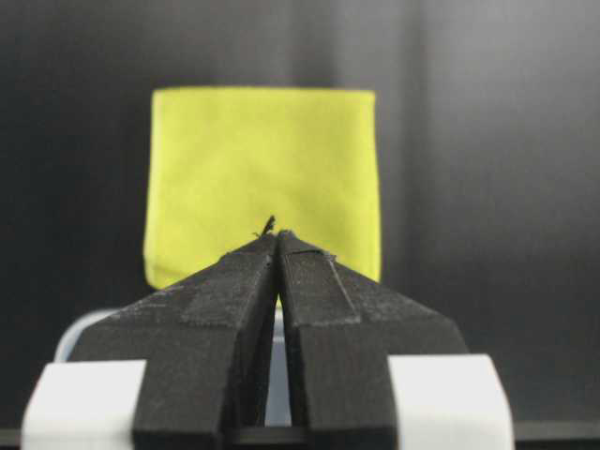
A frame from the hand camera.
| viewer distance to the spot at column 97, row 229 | 39.1 centimetres. |
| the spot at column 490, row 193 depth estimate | 40.1 centimetres. |
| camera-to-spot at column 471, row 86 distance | 40.5 centimetres. |
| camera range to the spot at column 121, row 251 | 39.0 centimetres. |
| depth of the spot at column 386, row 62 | 40.4 centimetres. |
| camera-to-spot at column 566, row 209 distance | 39.9 centimetres. |
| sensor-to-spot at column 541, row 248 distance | 39.7 centimetres. |
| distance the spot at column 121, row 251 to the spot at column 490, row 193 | 24.9 centimetres. |
